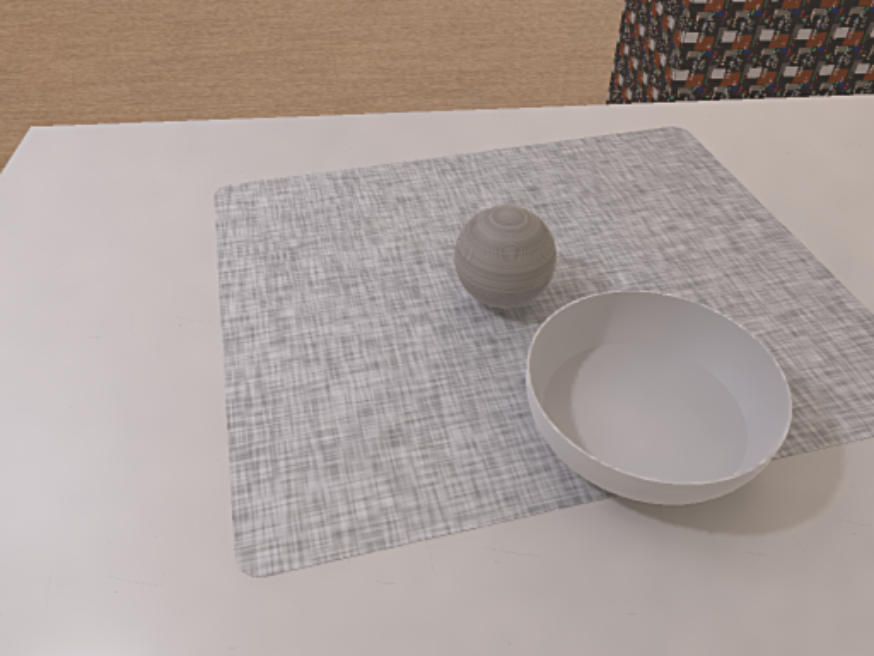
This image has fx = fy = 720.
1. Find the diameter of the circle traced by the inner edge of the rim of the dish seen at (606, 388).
13.7 cm.
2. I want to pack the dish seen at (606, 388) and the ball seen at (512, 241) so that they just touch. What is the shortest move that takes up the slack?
2.7 cm.
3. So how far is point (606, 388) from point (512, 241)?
10.4 cm.
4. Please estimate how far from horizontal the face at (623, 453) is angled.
0°.
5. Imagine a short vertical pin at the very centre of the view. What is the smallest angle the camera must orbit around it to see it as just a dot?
46°.
